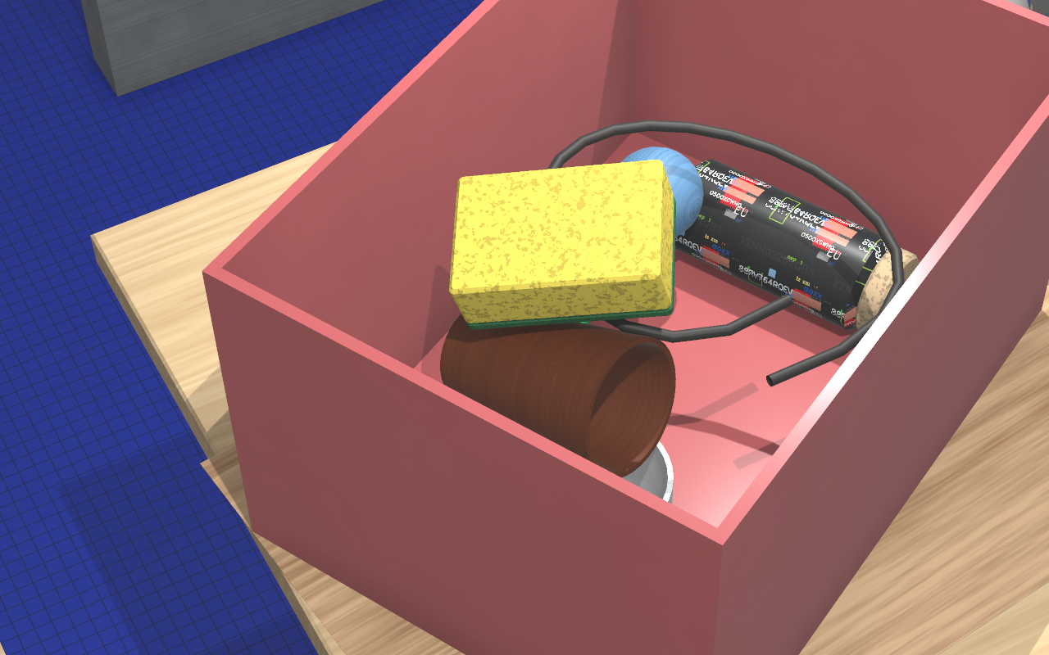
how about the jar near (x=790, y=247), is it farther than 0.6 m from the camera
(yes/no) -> Yes
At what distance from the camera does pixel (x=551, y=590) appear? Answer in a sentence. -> The depth of pixel (x=551, y=590) is 1.10 m.
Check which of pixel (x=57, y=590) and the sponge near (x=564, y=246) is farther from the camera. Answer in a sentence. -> Of pixel (x=57, y=590) and the sponge near (x=564, y=246), the one farther from the camera is pixel (x=57, y=590).
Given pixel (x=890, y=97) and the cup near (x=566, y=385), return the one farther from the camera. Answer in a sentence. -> Looking at pixel (x=890, y=97) and the cup near (x=566, y=385), the one further back is pixel (x=890, y=97).
